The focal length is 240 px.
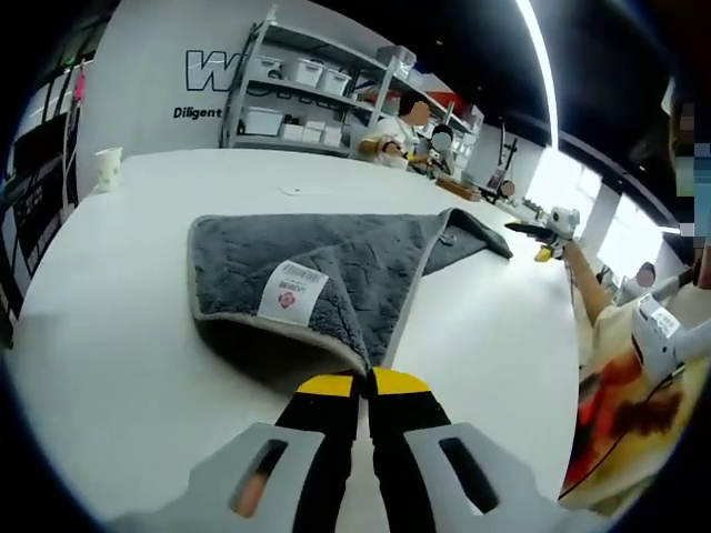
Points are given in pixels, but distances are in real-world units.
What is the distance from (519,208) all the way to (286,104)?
3545 mm

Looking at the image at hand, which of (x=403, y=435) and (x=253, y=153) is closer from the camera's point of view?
(x=403, y=435)

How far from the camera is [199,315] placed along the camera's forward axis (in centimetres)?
13.8

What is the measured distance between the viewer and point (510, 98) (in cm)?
289.8

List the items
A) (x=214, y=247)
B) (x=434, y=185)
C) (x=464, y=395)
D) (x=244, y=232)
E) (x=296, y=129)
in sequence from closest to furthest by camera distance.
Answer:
(x=464, y=395) → (x=214, y=247) → (x=244, y=232) → (x=434, y=185) → (x=296, y=129)

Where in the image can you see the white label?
(292, 292)

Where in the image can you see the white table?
(122, 333)

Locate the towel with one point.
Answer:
[333,267]

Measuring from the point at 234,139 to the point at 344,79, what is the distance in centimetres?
121.5

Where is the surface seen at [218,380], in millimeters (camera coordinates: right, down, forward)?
(-87, 70, 113)

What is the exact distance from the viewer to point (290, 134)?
2.097m

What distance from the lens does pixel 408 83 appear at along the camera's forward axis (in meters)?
2.261

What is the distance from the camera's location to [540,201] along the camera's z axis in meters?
4.165

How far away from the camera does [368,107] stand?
2174mm

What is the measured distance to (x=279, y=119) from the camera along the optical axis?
1.899 m

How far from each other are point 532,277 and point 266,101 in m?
2.746

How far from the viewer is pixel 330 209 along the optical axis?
413 mm

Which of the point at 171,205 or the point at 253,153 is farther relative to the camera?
the point at 253,153

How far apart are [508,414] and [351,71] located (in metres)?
3.411

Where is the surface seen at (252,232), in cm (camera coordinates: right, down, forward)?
(-12.5, -4.0, 25.4)
